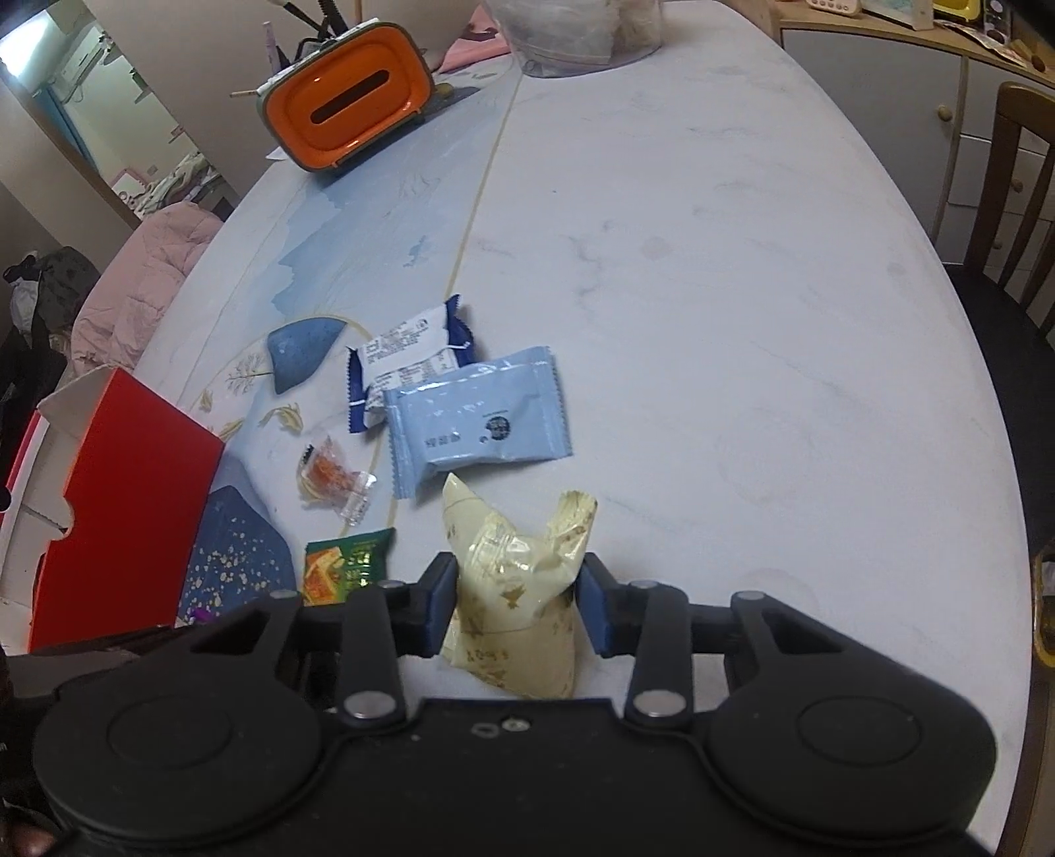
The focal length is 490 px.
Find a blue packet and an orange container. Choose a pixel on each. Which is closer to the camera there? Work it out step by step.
Blue packet: pixel (496, 412), depth ≈ 22.8 cm
Orange container: pixel (368, 82), depth ≈ 41.7 cm
Compare the depths: 22.8 < 41.7
Closer: blue packet
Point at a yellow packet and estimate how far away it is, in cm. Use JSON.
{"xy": [511, 632], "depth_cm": 12.6}
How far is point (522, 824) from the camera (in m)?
0.04
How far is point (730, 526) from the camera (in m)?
0.18
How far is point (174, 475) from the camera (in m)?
0.28
